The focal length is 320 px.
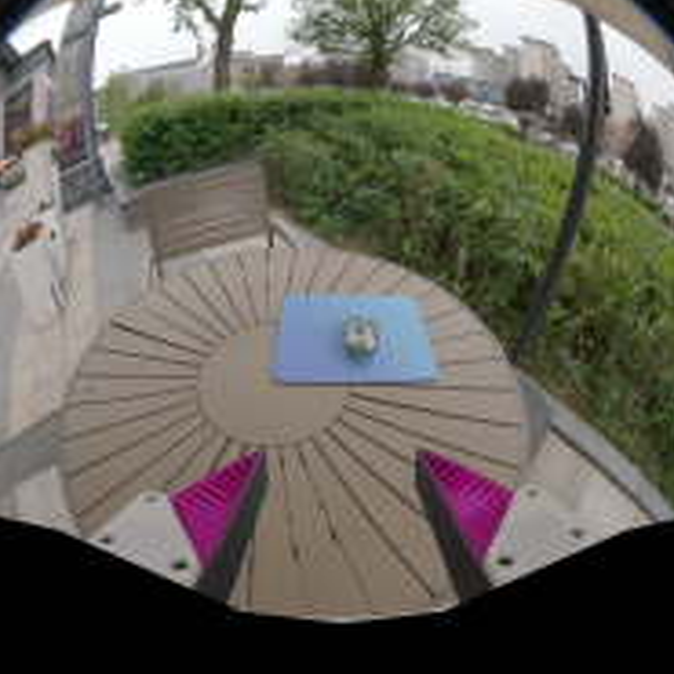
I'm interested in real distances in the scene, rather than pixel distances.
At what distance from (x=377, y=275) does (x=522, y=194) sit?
60.51 inches

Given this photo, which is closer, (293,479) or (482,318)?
(293,479)

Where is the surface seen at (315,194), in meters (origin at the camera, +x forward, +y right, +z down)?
(2.377, -0.179, -1.137)

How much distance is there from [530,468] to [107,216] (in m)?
4.522

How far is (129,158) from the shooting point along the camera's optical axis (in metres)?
2.362

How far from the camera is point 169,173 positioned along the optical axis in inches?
104.88

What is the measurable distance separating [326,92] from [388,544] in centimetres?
434.3

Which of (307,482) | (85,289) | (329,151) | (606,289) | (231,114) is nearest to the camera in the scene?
(307,482)

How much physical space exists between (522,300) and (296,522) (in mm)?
1641

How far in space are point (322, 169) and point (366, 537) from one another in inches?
98.19

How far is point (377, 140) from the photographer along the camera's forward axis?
8.097 feet

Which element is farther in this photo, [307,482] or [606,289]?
[606,289]

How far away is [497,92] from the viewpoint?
3.934 meters

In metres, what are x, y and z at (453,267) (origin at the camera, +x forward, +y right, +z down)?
(1.810, 0.704, -0.419)

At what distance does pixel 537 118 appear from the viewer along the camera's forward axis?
360.2 cm

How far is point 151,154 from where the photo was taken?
240.3 centimetres

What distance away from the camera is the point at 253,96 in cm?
271.0

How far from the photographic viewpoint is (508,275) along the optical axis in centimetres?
147.9

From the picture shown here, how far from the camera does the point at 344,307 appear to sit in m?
0.603

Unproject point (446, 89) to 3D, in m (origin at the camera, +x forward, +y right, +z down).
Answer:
(4.461, 2.090, -4.797)

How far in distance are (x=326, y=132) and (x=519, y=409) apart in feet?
9.445

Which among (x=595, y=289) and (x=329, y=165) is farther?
(x=329, y=165)

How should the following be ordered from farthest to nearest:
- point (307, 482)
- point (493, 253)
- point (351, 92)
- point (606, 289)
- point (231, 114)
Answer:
point (351, 92) > point (231, 114) > point (493, 253) > point (606, 289) > point (307, 482)
